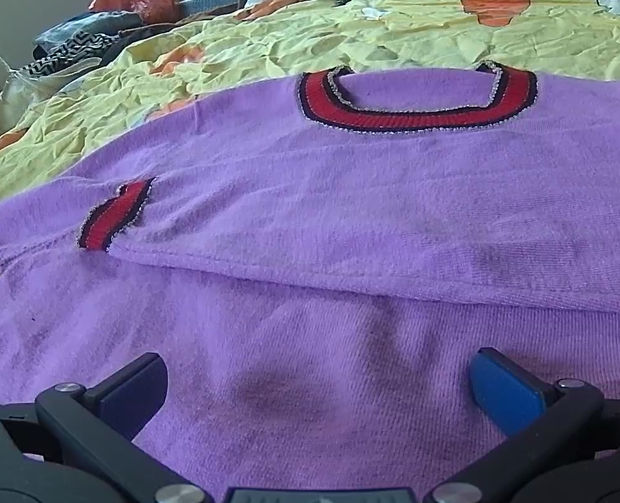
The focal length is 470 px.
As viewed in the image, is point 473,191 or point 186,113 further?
point 186,113

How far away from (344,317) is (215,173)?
0.498ft

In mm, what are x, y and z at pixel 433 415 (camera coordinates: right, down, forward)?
(37, 49, 133)

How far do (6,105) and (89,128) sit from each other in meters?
0.36

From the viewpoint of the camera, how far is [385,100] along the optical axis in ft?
1.03

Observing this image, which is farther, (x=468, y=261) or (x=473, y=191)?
(x=473, y=191)

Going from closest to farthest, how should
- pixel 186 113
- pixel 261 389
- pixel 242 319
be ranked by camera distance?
pixel 261 389 < pixel 242 319 < pixel 186 113

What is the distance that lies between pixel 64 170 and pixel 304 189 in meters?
0.27

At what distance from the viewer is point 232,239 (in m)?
0.23

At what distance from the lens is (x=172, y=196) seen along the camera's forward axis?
28.2 centimetres

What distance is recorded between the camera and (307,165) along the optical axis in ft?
0.87

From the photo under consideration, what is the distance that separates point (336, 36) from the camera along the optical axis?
18.91 inches

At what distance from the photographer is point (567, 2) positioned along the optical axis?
1.571 ft

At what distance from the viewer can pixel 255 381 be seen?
0.531 ft

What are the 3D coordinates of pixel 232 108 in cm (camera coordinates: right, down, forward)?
(-6.3, -11.6, 36.7)

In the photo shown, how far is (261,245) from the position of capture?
222 mm

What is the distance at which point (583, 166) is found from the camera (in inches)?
8.12

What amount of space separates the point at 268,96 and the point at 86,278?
20.2cm

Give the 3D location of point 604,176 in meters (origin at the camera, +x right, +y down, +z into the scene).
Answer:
(0.143, -0.036, 0.196)

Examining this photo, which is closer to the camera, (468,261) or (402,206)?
(468,261)

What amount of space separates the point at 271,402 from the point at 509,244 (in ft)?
0.36

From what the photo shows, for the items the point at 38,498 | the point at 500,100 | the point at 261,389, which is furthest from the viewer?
the point at 500,100

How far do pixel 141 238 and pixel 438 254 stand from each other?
159 millimetres
